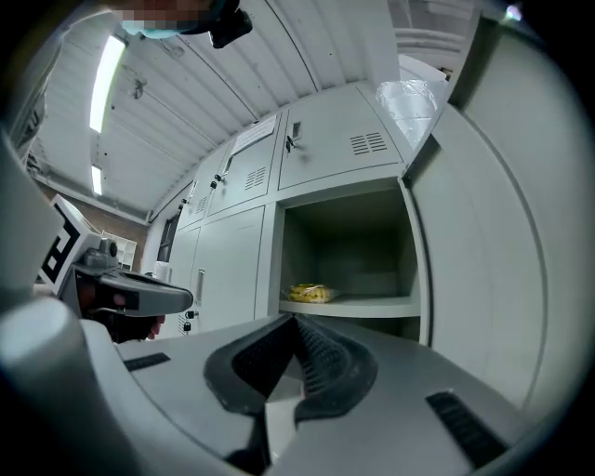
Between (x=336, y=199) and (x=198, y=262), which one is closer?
(x=336, y=199)

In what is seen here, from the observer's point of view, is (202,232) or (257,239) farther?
(202,232)

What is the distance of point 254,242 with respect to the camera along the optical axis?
288 millimetres

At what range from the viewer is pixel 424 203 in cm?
15.6

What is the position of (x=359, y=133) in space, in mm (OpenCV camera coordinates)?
(138, -241, 252)

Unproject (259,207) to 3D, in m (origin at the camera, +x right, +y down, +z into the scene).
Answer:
(-0.085, -0.078, 0.310)

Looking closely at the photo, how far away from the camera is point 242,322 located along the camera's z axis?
0.810ft

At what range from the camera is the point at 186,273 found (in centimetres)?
39.3

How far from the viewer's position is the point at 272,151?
1.187 ft

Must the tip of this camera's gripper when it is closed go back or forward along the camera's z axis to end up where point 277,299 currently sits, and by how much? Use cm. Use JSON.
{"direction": "forward", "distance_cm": 14.5}

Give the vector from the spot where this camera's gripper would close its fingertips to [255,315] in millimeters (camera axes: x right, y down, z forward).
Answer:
(-71, 85, 132)

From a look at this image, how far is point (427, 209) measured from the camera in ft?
0.496

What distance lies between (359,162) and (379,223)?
26.6 cm

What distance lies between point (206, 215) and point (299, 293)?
392 millimetres

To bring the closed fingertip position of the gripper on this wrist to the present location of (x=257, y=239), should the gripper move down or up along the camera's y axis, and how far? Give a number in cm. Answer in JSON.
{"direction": "up", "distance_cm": 5.8}

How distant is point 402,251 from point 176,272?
2.648 ft

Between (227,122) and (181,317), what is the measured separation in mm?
1860

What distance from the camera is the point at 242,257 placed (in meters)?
0.292

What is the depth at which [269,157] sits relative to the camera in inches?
14.16

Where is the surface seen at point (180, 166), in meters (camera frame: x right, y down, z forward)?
(-1.868, -1.204, 1.715)

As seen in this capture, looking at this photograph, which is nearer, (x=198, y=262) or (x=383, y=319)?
(x=198, y=262)

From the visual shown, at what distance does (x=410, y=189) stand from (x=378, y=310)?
205 millimetres

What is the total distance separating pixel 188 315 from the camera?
0.296 metres

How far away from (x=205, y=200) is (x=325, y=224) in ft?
1.471

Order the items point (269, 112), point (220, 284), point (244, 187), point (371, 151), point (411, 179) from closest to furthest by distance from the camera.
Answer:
1. point (411, 179)
2. point (371, 151)
3. point (220, 284)
4. point (244, 187)
5. point (269, 112)

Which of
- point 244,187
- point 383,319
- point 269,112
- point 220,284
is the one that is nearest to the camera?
point 220,284

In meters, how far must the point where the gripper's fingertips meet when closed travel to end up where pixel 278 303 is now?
0.160
